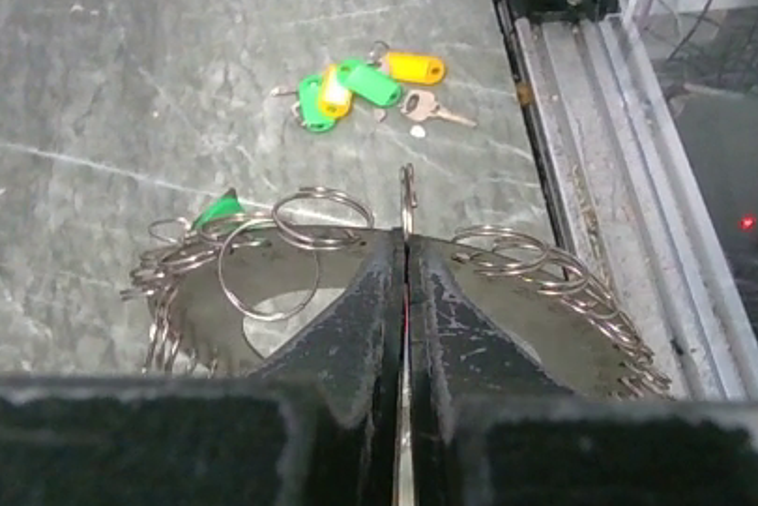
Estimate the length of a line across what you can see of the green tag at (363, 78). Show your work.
Physical size ≈ 4.8 cm
Edges: (340, 65), (398, 100)
Apparent size = √((398 − 340)² + (100 − 65)²) = 68 px
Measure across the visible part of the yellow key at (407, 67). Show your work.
Physical size ≈ 4.4 cm
Edges: (382, 64), (443, 73)
Apparent size = √((443 − 382)² + (73 − 64)²) = 62 px
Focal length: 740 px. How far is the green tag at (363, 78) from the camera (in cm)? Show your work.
Depth = focal length × physical size ÷ apparent size = 740 × 4.8 ÷ 68 = 52.2 cm
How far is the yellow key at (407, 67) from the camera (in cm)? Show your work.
Depth = focal length × physical size ÷ apparent size = 740 × 4.4 ÷ 62 = 52.5 cm
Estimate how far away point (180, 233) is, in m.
0.456
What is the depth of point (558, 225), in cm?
47.9
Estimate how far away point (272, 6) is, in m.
0.562
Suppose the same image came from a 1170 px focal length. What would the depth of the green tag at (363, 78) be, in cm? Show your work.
Depth = focal length × physical size ÷ apparent size = 1170 × 4.8 ÷ 68 = 82.6 cm
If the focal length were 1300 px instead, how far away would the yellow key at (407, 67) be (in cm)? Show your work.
Depth = focal length × physical size ÷ apparent size = 1300 × 4.4 ÷ 62 = 92.3 cm
